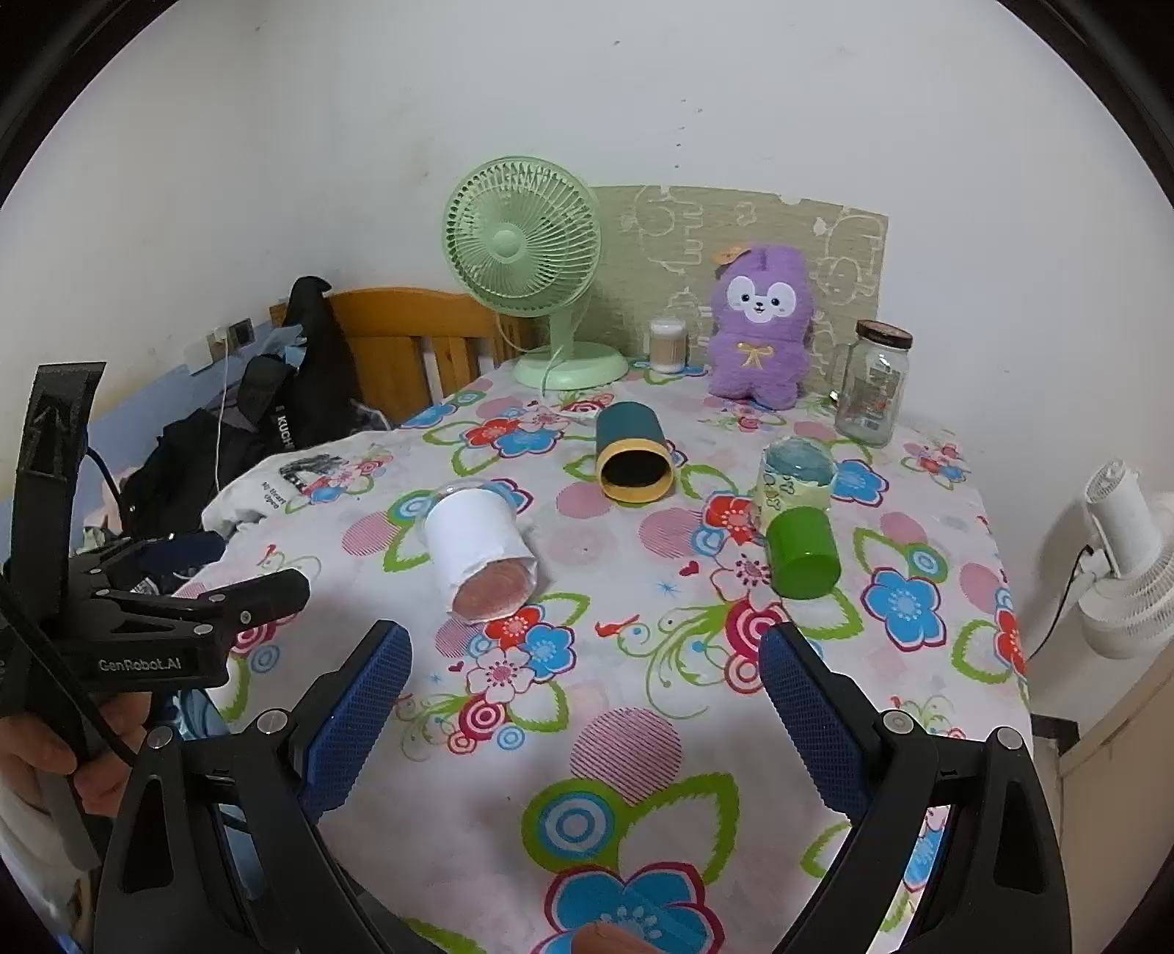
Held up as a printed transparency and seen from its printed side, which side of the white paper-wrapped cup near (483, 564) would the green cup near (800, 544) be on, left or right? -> Right
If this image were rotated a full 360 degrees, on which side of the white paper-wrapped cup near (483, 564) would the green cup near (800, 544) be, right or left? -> Right
